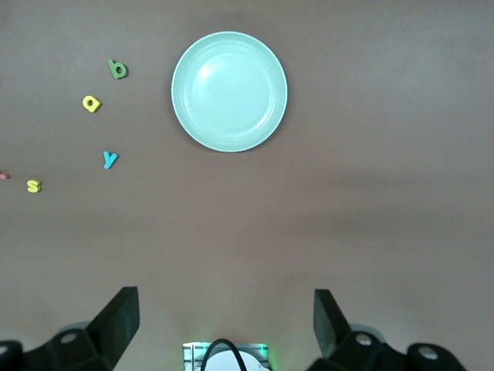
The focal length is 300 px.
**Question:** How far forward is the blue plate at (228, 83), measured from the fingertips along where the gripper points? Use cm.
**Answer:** 38.5 cm.

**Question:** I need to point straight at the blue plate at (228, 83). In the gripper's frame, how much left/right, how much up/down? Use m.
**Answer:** Left 0.021 m, up 0.198 m.

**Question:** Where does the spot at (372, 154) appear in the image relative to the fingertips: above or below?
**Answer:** Above.

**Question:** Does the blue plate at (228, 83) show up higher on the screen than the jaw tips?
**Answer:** Yes.

